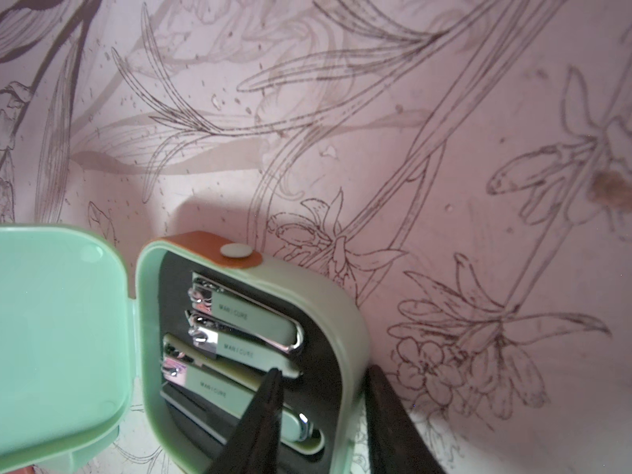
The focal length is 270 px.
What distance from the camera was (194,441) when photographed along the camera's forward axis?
0.438 feet

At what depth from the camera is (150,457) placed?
19.3 centimetres

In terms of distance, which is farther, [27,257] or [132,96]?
[132,96]

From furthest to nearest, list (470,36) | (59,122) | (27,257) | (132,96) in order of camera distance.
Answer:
1. (59,122)
2. (132,96)
3. (27,257)
4. (470,36)

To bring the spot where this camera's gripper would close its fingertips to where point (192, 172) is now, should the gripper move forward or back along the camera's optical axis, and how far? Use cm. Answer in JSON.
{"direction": "forward", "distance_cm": 2.7}

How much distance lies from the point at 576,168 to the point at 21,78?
30.4 cm

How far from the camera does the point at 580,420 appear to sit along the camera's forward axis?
0.07 metres

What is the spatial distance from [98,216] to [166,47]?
10.9 cm

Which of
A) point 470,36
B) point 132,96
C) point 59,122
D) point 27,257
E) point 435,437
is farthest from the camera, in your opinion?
point 59,122

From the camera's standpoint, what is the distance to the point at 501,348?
7.5cm

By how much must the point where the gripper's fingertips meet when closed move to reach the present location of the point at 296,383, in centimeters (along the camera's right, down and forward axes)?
(-1.1, 0.1, 0.2)

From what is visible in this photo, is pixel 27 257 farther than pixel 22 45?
No

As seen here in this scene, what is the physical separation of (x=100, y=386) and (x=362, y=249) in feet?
0.49

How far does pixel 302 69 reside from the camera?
89mm

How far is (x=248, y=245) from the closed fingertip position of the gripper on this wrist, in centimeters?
5.9

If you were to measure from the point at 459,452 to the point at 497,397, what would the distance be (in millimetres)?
24

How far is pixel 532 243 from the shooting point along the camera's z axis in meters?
0.07

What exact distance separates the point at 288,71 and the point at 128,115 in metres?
0.10

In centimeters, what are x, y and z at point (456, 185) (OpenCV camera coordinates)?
(4.0, -1.4, 7.3)

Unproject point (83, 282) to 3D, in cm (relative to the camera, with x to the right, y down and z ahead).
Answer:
(-10.5, 1.9, 12.4)

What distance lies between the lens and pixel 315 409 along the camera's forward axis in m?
0.10

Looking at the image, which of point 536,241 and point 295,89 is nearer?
point 536,241

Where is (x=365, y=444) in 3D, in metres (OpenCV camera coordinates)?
(0.019, 0.075, 0.104)

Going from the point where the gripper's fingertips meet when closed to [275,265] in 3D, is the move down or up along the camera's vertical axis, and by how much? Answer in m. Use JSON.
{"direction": "up", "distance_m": 0.039}

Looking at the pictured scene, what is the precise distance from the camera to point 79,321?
0.13m

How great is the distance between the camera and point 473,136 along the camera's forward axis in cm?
6.9

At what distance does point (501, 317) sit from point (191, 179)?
5.07 inches
